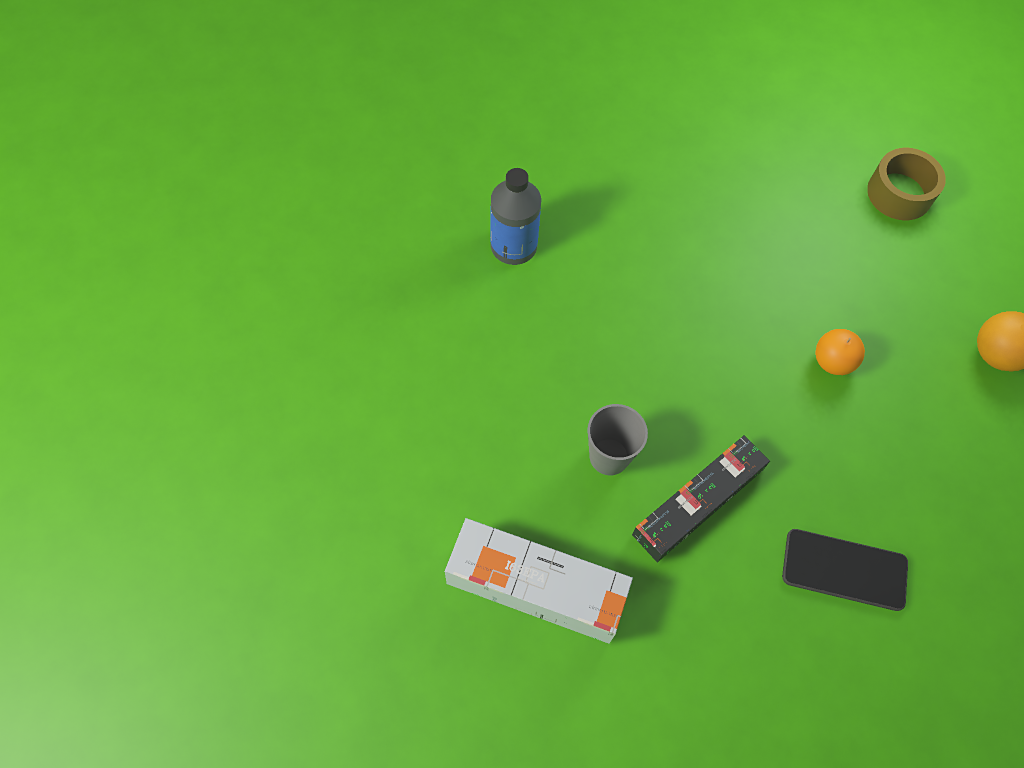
> How long would a straight line from the bottle at x=515, y=218 to the cup at x=615, y=438 be?
[A] 32.3 cm [B] 61.2 cm
[A]
> How long would a straight line from the box at x=538, y=580 to point x=664, y=508 be?
[A] 19.0 cm [B] 9.1 cm [C] 4.4 cm
[A]
> How long would a straight line from the phone at x=845, y=569 to point x=21, y=518 be?
[A] 49.4 cm [B] 456.1 cm [C] 217.5 cm [D] 103.7 cm
[D]
> How long would a straight line from point x=716, y=485 to point x=507, y=305 be?
[A] 19.7 cm [B] 10.1 cm [C] 38.6 cm
[C]
